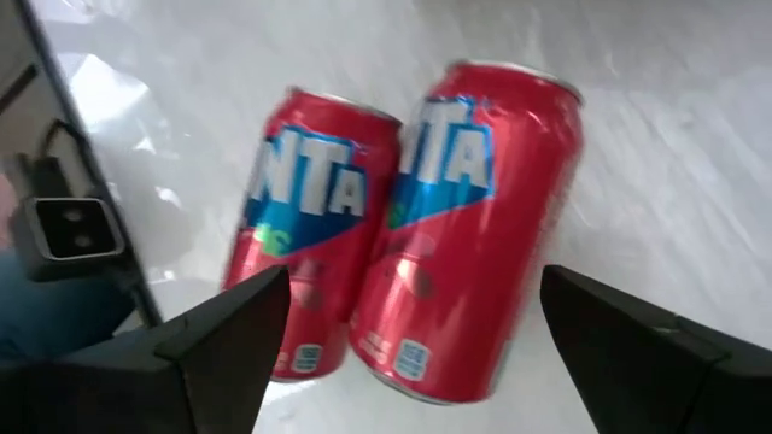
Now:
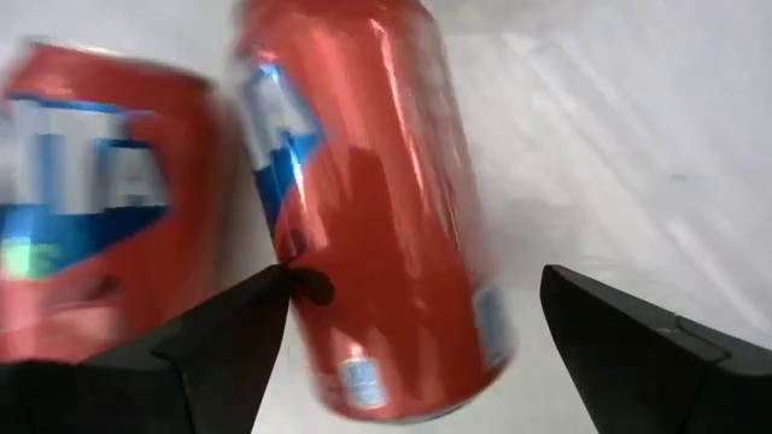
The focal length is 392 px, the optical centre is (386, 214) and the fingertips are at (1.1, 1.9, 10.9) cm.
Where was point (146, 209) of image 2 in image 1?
[351, 217]
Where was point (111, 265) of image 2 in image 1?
[322, 255]
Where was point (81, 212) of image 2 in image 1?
[312, 213]
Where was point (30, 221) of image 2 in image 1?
[273, 213]
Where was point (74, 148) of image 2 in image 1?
[316, 167]
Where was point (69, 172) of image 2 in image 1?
[309, 184]
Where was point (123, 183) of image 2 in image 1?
[342, 196]
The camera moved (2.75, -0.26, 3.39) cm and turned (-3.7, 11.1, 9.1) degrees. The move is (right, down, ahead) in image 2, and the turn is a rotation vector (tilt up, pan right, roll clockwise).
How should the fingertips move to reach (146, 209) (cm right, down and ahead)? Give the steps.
Same point in image 1: (351, 217)
Lens distortion: small
With the camera's turn undone = (351, 217) rotated by (3.7, -11.1, -9.1) degrees = (271, 203)
Shift in x = 271 - 146 = 125 px
Pixels from centre = 271 - 386 = -115 px
Depth = (focal length * move right - pixels from centre * move ahead) / shift = (392 * 2.75 - (-115) * 3.39) / 125 = (1078 - (-389.85)) / 125 = 1467.85 / 125 = 11.7 cm
Right of the camera = (x - centre x) * depth / focal length = (146 - 386) * 11.7 / 392 = -7.2 cm
Down from the camera = (y - centre y) * depth / focal length = (209 - 214) * 11.7 / 392 = -0.1 cm
Offset = (right, down, depth) - fingertips = (-7.2, -0.1, 11.7) - (1.1, 1.9, 10.9) = (-8.3, -2.0, 0.8) cm
Would closing now pinch that exact spot? no
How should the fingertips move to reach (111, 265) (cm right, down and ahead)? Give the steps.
Same point in image 1: (322, 255)
Lens distortion: small
With the camera's turn undone = (322, 255) rotated by (3.7, -11.1, -9.1) degrees = (247, 247)
Shift in x = 247 - 111 = 136 px
Pixels from centre = 247 - 386 = -139 px
Depth = (focal length * move right - pixels from centre * move ahead) / shift = (392 * 2.75 - (-139) * 3.39) / 136 = (1078 - (-471.21)) / 136 = 1549.21 / 136 = 11.4 cm
Right of the camera = (x - centre x) * depth / focal length = (111 - 386) * 11.4 / 392 = -8.0 cm
Down from the camera = (y - centre y) * depth / focal length = (265 - 214) * 11.4 / 392 = 1.5 cm
Offset = (right, down, depth) - fingertips = (-8.0, 1.5, 11.4) - (1.1, 1.9, 10.9) = (-9.1, -0.4, 0.5) cm
Would closing now pinch that exact spot? no
